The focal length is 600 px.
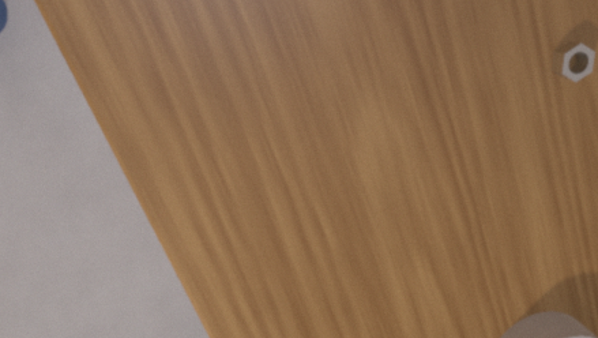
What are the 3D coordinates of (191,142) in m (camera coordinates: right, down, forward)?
(-0.039, -0.010, 0.212)

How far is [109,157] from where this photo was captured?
106.1cm

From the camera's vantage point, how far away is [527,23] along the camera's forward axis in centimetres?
22.9

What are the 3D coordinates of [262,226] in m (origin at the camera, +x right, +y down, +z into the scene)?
(-0.014, 0.022, 0.230)

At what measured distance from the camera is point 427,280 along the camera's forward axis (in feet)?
0.842

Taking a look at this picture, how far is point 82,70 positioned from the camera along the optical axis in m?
0.195

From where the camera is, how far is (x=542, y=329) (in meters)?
0.268

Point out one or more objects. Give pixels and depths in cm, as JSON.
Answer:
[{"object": "nut", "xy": [579, 66], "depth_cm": 23.7}]

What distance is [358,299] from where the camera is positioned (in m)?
0.251

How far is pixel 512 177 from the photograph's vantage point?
25.0 cm

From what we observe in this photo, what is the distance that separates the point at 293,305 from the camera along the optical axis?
0.803 ft
